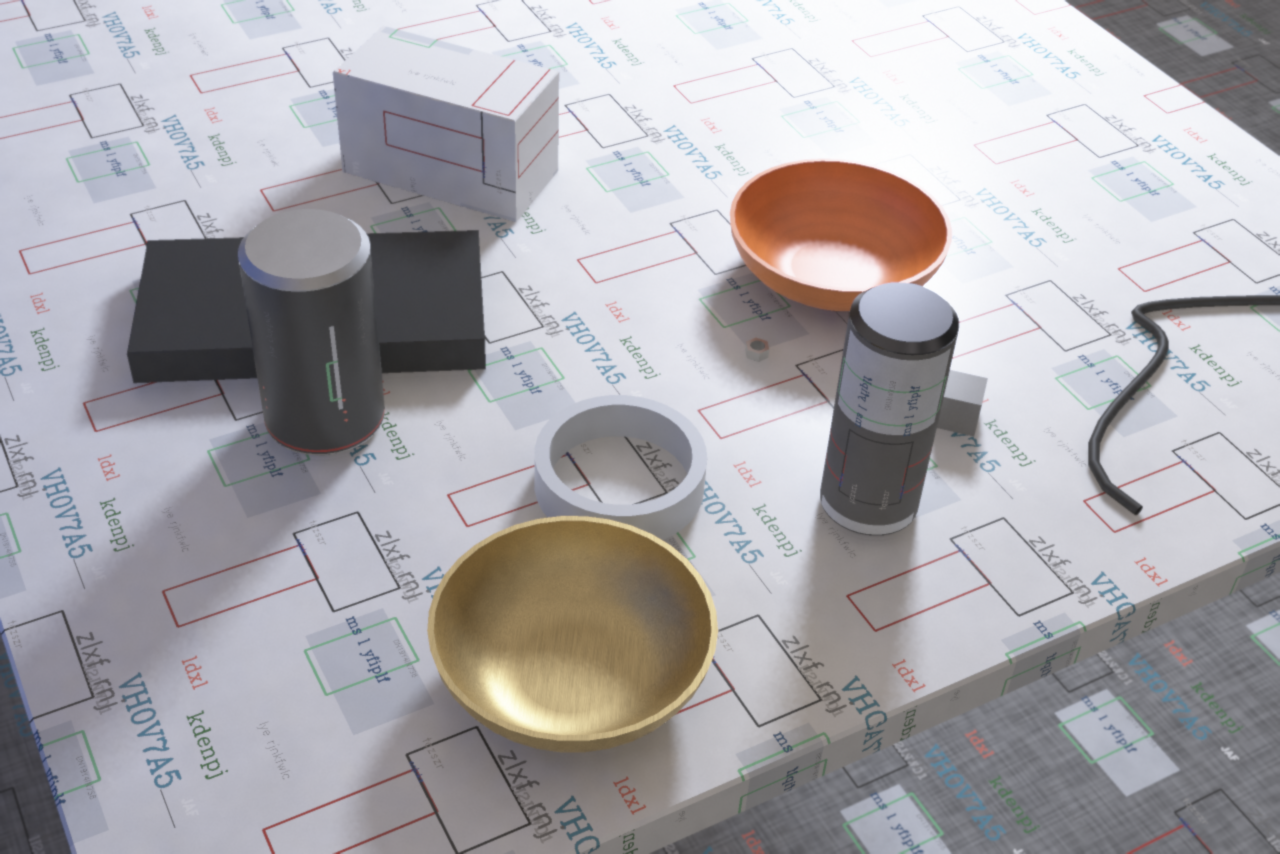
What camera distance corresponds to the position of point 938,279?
102.7 centimetres

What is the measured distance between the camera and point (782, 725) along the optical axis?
774 mm

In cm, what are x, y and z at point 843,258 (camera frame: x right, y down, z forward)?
(12.8, -10.6, 103.2)

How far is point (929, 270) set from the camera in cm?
96.9

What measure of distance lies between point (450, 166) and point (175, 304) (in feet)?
0.661

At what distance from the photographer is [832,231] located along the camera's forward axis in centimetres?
105.2

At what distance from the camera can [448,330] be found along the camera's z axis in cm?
93.6

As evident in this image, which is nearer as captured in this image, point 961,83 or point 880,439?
point 880,439

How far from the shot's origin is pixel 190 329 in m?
0.928

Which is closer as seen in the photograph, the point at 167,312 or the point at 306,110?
the point at 167,312

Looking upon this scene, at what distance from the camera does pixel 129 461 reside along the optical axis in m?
0.883

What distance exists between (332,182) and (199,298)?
16.3 centimetres

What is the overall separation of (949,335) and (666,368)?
21.9 cm

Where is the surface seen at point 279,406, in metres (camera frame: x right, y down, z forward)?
(-0.191, -0.011, 0.868)

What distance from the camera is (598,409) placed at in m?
0.895

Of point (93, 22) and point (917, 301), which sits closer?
point (917, 301)

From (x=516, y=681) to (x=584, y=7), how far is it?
0.649 m

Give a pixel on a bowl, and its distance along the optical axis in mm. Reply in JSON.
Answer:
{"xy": [837, 230], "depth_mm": 1052}
